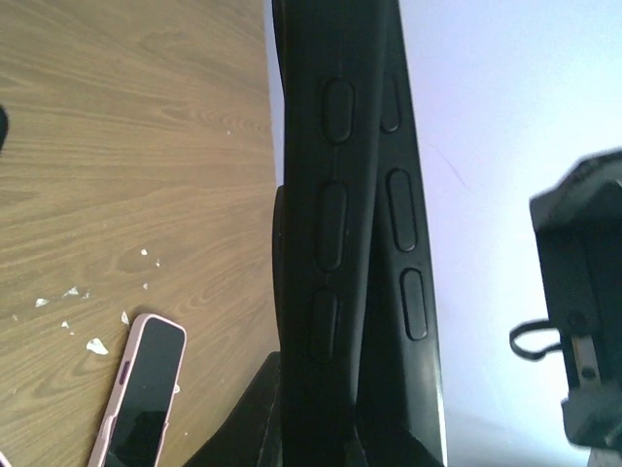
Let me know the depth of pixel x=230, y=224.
Approx. 52 centimeters
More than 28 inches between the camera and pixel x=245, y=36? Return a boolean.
False
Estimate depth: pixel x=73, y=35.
Approx. 28 centimeters
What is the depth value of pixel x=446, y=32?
Approx. 61 centimeters
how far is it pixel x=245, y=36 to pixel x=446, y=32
Approx. 32 centimeters
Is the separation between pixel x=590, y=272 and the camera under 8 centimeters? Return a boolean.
False
